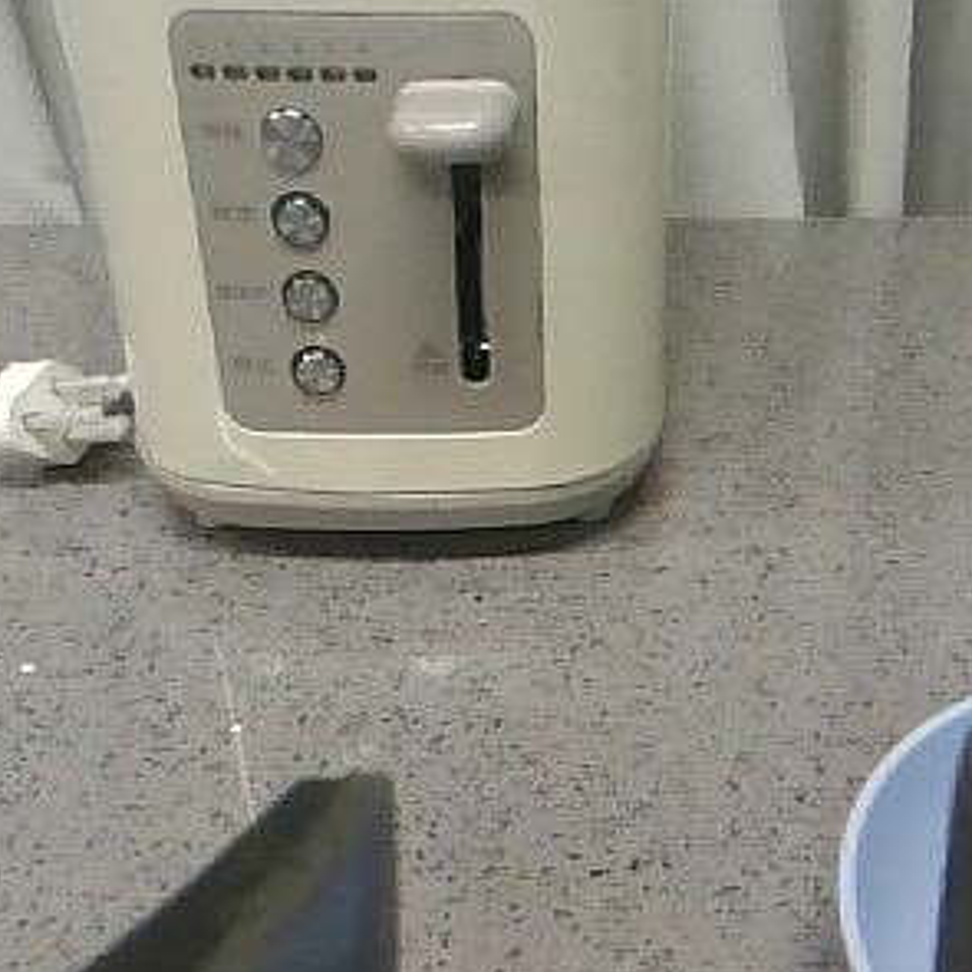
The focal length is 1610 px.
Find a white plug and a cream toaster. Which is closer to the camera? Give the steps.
White plug: at (44, 413), depth: about 47.7 cm
Cream toaster: at (367, 11), depth: about 36.7 cm
Compare the depths: 36.7 < 47.7
Answer: cream toaster
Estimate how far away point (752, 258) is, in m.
0.635
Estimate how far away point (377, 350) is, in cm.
41.3
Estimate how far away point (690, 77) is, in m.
0.643
